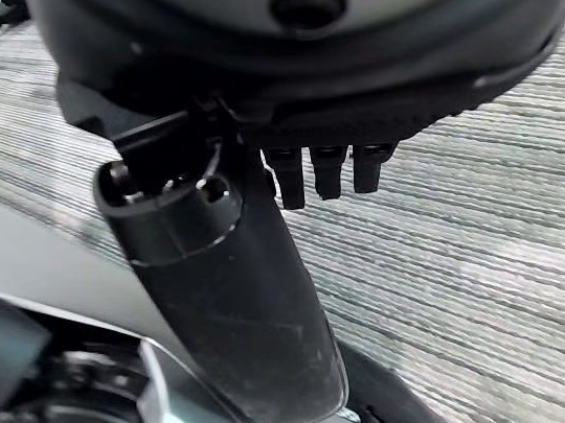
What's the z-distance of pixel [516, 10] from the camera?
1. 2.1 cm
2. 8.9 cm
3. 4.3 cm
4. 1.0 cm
3. 4.3 cm
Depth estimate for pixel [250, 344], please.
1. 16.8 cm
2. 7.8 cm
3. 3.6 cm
2. 7.8 cm
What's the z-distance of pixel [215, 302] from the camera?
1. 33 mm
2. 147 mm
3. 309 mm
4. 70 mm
4. 70 mm
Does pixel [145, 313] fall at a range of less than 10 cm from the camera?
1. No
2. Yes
2. Yes
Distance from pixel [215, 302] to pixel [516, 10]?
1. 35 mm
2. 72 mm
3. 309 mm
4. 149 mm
2. 72 mm
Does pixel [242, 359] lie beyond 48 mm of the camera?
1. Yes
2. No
1. Yes
